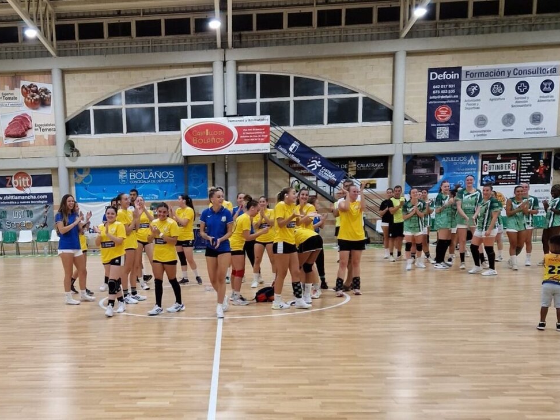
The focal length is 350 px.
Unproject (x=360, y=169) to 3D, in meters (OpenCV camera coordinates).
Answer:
(2.87, -1.45, 12.46)

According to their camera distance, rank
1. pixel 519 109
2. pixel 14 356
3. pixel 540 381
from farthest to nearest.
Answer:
pixel 519 109, pixel 14 356, pixel 540 381

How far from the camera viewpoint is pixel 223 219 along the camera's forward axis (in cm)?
456

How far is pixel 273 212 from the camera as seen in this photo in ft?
18.6

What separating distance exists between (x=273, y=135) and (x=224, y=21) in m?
4.36

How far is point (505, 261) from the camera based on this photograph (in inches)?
333

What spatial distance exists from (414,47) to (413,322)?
33.6 feet

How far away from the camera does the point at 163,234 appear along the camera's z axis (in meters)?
4.67

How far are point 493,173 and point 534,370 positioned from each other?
10538 mm

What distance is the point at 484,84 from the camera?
38.8 feet

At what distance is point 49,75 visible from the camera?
495 inches

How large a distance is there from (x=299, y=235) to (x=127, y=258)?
268cm

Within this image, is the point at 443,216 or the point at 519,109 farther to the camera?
the point at 519,109

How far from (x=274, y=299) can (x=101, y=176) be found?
10.3 m

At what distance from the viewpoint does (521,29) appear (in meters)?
11.7

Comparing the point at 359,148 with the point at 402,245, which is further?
the point at 359,148

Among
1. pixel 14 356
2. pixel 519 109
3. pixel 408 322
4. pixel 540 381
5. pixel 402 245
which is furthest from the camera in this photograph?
pixel 519 109

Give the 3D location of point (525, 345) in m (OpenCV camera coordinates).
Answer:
(2.64, 1.45, 3.77)

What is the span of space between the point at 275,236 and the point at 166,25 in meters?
10.9

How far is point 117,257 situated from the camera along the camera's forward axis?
4965 millimetres

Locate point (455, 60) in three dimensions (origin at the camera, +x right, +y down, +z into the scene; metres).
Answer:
(5.89, -5.01, 11.79)

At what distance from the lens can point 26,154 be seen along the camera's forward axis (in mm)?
12828

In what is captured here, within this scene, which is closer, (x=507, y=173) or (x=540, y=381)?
(x=540, y=381)
